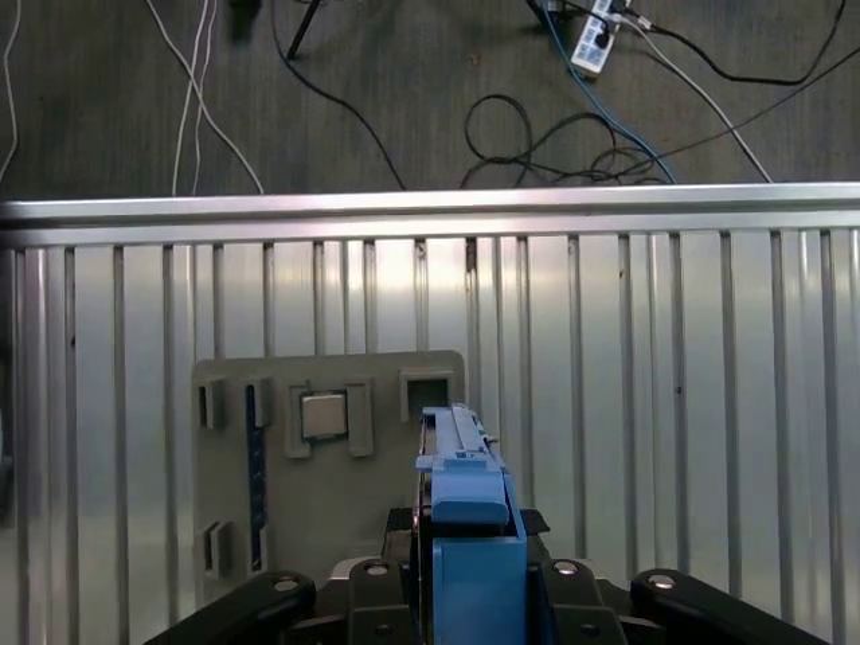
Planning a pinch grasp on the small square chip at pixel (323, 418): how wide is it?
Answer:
roughly 3.3 centimetres
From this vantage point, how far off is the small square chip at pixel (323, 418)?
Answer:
roughly 39.9 centimetres
